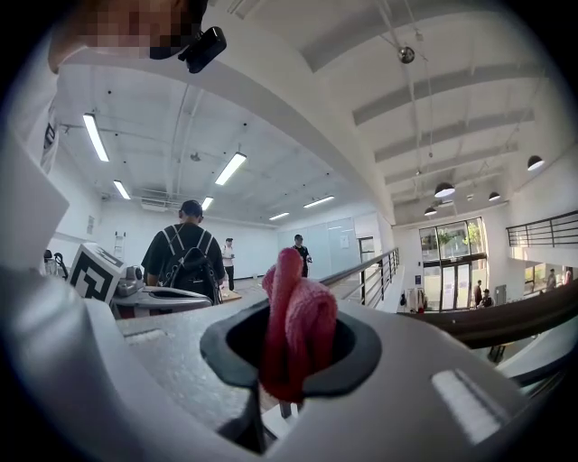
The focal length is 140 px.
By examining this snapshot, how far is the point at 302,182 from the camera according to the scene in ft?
15.609

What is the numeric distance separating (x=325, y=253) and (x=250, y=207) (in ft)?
12.564

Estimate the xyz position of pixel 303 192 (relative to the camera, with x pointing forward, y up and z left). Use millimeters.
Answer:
(5300, 1330, -385)

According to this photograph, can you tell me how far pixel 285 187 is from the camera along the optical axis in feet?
16.351

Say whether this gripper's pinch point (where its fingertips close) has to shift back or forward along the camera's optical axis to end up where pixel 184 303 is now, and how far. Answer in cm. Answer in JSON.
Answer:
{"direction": "forward", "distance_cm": 2.7}

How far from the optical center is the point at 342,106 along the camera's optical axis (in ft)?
6.450

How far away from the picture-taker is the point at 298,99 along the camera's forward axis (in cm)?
84.3

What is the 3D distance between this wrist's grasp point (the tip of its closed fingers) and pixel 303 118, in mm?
1117

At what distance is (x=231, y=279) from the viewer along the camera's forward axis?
3.930 m

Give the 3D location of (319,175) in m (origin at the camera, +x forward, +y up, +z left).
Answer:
(4.373, 1.700, -0.839)

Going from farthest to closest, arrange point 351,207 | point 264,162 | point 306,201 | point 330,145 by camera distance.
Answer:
1. point 306,201
2. point 351,207
3. point 264,162
4. point 330,145

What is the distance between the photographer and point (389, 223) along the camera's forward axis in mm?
5765

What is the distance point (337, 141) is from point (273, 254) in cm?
592.9

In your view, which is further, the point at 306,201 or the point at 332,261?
the point at 306,201

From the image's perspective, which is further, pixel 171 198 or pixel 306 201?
pixel 306 201

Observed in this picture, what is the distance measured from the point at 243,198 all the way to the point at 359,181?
4.844m

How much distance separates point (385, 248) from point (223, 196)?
6310 mm

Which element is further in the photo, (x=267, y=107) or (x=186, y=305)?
(x=267, y=107)

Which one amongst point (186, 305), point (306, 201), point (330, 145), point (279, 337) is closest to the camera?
point (279, 337)

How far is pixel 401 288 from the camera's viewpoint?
109.38 inches

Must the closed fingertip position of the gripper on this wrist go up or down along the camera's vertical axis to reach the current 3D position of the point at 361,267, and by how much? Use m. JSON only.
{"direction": "down", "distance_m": 0.408}

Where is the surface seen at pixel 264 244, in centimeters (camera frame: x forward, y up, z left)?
(632.2, -89.3, 141.9)

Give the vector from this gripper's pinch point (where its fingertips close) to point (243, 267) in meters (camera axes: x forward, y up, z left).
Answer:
(5.462, -1.746, 2.194)

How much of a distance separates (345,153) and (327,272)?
15.142ft

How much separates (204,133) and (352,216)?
5.046 metres

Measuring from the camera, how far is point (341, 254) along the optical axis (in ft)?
15.928

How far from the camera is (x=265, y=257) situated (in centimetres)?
625.0
